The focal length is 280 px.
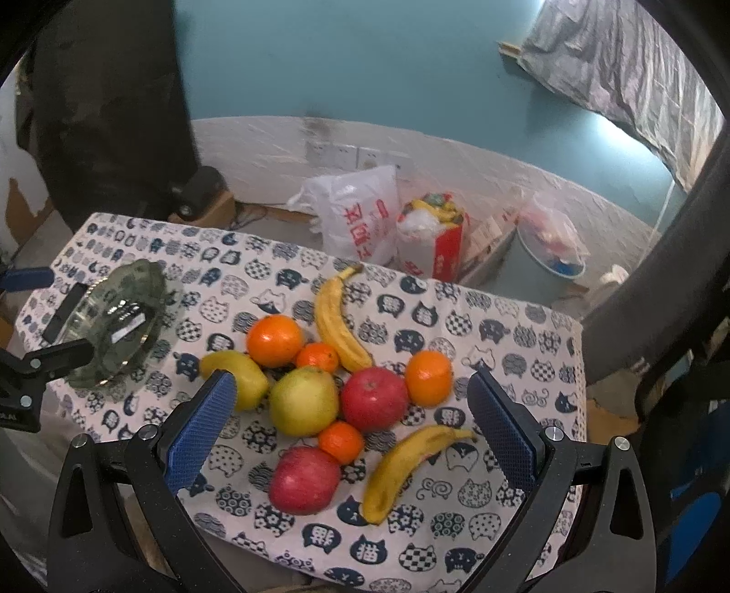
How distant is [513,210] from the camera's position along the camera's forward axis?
69.1cm

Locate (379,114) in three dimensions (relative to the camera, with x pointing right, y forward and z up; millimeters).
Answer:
(76, 668, 504)

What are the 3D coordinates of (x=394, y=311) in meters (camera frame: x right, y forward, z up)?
(0.057, 0.380, -0.021)

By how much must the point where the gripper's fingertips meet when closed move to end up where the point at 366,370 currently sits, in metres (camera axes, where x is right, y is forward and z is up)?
(0.014, 0.164, -0.043)

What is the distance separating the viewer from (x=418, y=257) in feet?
2.344

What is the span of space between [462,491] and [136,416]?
401 millimetres

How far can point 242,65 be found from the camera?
60.7cm

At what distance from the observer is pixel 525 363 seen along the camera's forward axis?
33.6 centimetres

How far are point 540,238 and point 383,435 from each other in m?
0.617

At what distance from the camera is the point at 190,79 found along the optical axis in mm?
654

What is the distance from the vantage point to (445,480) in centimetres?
25.6

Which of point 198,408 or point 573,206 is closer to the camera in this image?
point 198,408

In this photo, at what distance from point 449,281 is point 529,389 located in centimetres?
51.8

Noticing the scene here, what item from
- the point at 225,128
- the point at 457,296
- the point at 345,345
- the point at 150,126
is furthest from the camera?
the point at 225,128

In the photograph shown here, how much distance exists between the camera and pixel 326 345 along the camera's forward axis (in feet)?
1.043

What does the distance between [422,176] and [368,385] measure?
0.700m

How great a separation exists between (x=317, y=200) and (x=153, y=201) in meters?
0.625

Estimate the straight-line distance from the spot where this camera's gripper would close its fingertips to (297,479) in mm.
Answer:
147

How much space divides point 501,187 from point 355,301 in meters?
0.635

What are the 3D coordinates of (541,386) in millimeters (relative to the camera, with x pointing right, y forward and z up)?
(262, 311, -125)

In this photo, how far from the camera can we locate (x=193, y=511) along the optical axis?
0.197 m

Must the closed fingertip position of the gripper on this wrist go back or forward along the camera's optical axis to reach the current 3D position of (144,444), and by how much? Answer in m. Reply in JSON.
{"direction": "back", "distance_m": 0.070}

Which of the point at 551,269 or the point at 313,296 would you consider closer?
the point at 313,296

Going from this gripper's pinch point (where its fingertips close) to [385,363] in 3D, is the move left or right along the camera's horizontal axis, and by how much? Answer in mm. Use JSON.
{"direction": "right", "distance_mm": 40}

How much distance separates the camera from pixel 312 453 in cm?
22.8

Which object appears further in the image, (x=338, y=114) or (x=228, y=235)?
(x=338, y=114)

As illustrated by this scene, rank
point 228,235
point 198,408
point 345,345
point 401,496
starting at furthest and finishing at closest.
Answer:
point 228,235
point 345,345
point 401,496
point 198,408
